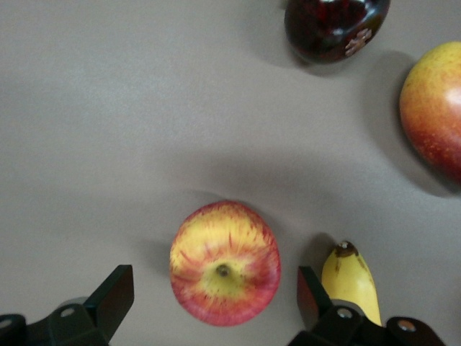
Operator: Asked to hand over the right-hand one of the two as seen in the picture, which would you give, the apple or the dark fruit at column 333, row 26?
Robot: The dark fruit.
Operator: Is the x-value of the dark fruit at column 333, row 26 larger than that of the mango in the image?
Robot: No.
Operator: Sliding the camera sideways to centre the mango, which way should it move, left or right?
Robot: Right.
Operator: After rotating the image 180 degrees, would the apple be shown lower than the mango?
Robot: No.
